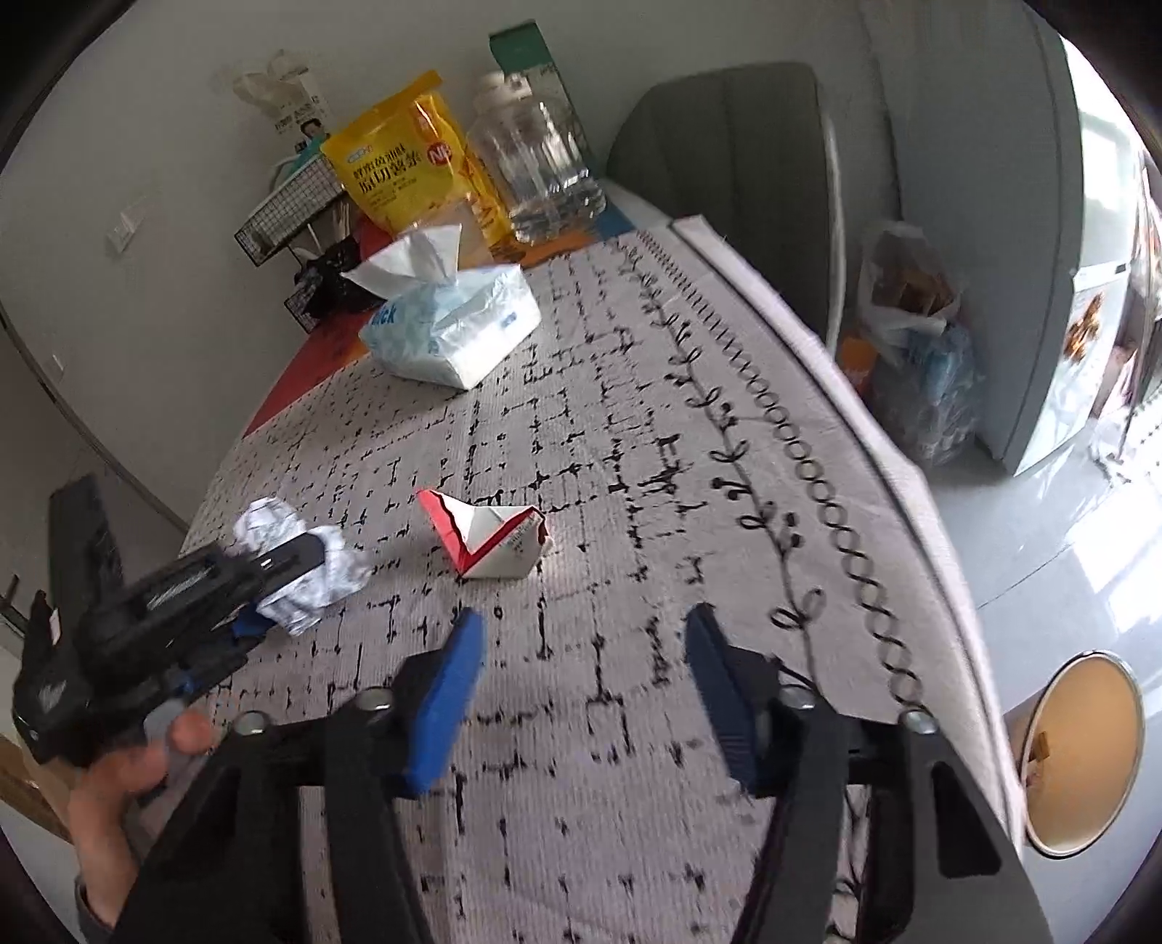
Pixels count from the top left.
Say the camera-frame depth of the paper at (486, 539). That's 20 cm.
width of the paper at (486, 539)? Best guess: 3 cm.
